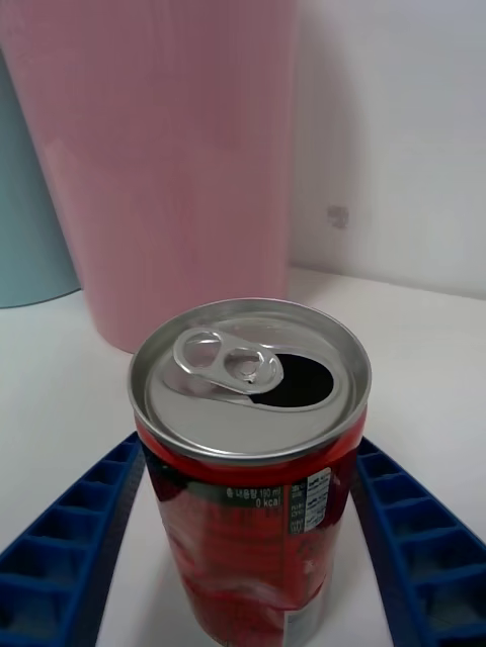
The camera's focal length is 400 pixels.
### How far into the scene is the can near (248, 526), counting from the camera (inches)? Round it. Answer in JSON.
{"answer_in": 3}

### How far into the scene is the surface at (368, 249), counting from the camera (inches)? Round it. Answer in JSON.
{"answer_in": 13}

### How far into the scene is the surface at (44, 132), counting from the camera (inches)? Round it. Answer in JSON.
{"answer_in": 8}

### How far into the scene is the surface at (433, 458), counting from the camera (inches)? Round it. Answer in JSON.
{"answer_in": 7}

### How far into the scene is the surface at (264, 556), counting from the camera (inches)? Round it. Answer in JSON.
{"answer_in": 3}

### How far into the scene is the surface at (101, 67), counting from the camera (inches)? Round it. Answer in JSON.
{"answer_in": 7}

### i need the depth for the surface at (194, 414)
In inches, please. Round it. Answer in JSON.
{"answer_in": 3}

